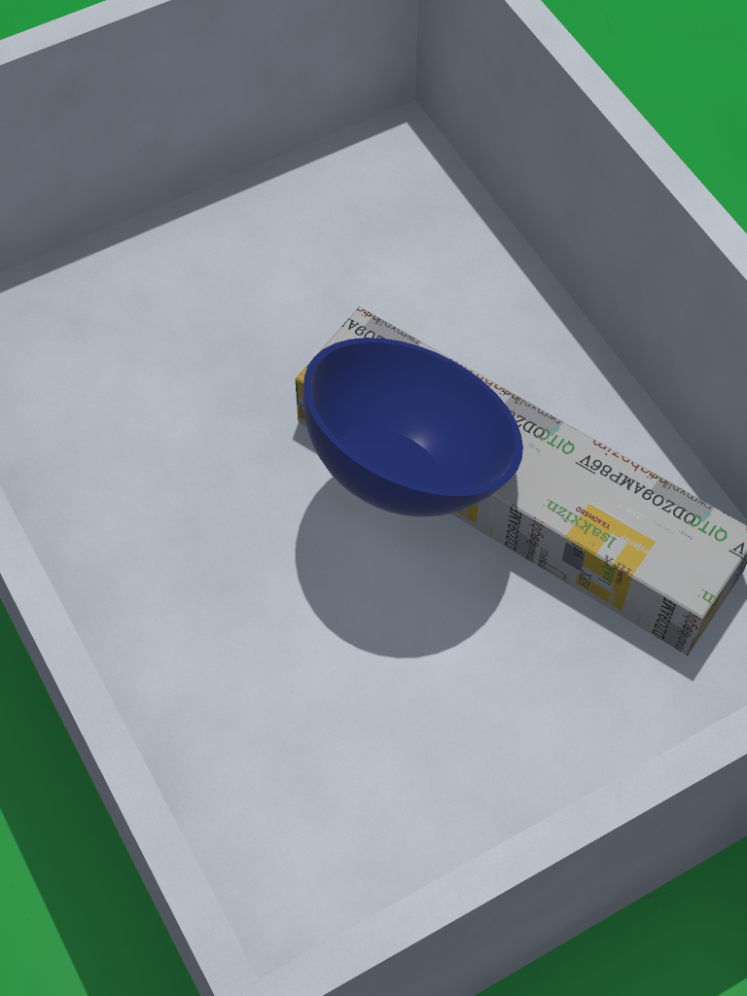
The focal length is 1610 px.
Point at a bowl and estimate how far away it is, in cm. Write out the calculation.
Location: (408, 427)
Edges: (304, 378), (508, 481)
Size in pixels = √((508 − 304)² + (481 − 378)²) = 229 px
True size ≈ 8.6 cm
Depth = focal length × true size ÷ size in pixels = 1610 × 8.6 ÷ 229 = 60.5 cm
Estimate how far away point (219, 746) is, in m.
0.624
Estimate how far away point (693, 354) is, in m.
0.655
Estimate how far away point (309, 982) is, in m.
0.463
